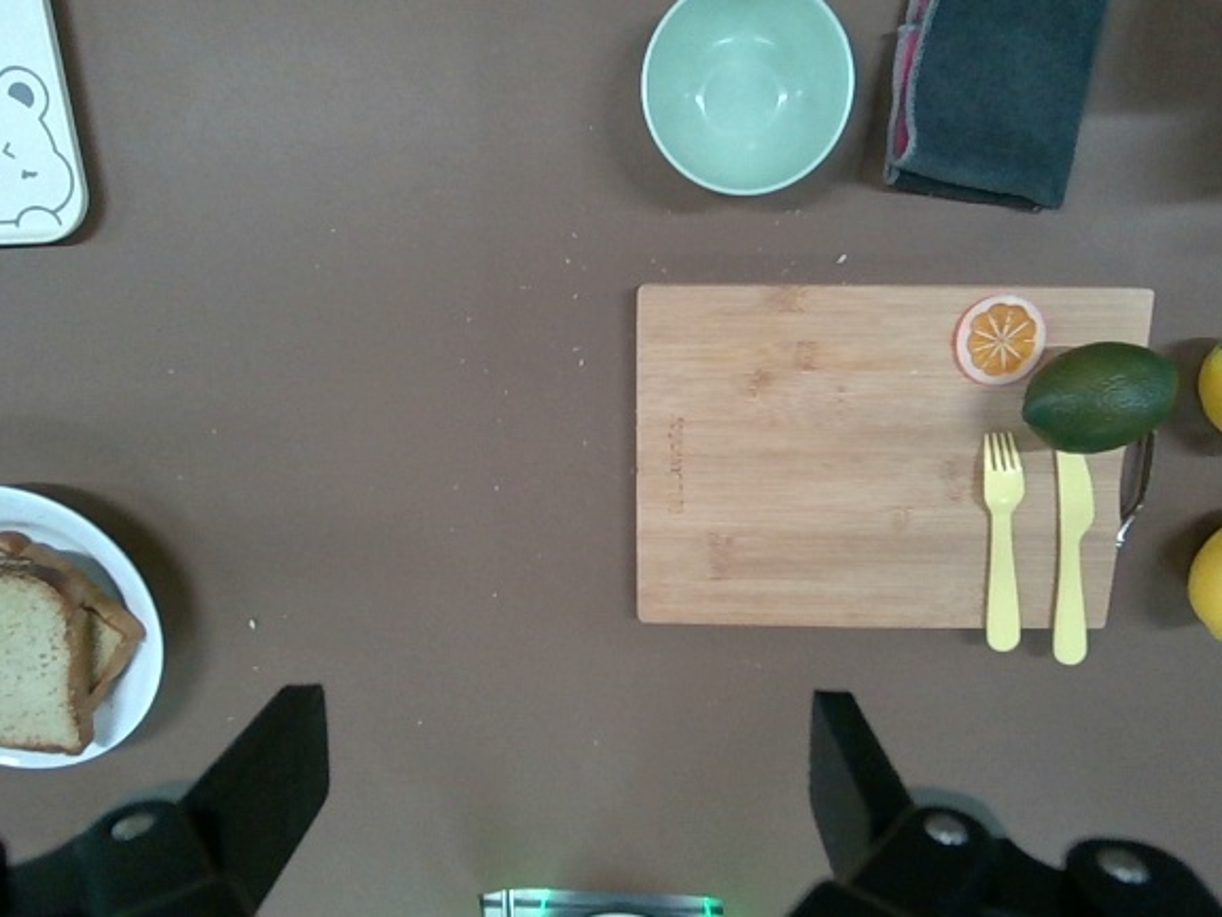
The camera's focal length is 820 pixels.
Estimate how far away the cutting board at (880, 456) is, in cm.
54.7
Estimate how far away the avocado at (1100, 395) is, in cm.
48.1
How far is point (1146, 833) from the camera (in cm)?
61.7
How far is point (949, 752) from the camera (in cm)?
61.0
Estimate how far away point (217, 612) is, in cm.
61.9
